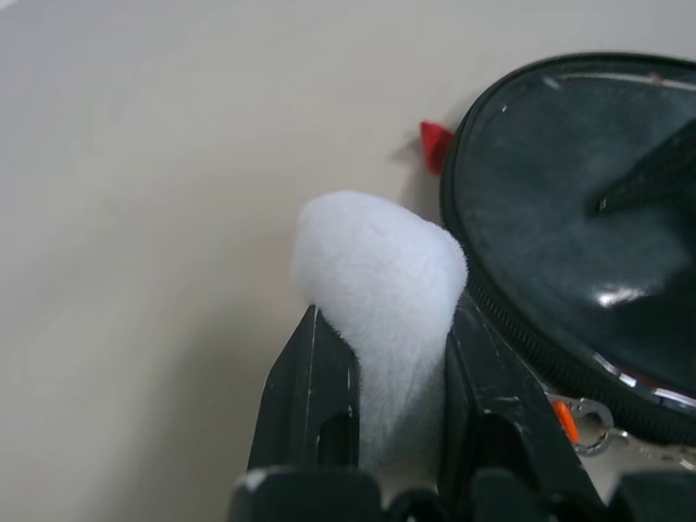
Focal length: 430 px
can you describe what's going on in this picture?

a dark gripper is holding something soft and white between its jaws, above a plain pale surface. to the right there's a round, shiny black case with a zipper, with a small red thing poking out beside it and a metal clasp near the bottom.

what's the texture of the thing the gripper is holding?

it looks soft and fuzzy, like plush fabric.

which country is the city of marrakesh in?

marrakesh is in morocco.

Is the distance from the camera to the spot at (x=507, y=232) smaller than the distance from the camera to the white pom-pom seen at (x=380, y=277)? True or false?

False.

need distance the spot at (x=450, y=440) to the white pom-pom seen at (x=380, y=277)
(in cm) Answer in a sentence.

The estimated distance from the white pom-pom seen at (x=380, y=277) to the spot at (x=450, y=440) is 2.8 cm.

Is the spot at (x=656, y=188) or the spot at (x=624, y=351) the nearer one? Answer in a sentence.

From the camera's viewpoint, the closer of the spot at (x=656, y=188) and the spot at (x=624, y=351) is the spot at (x=624, y=351).

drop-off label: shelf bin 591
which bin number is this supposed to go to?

it should go to bin 591.

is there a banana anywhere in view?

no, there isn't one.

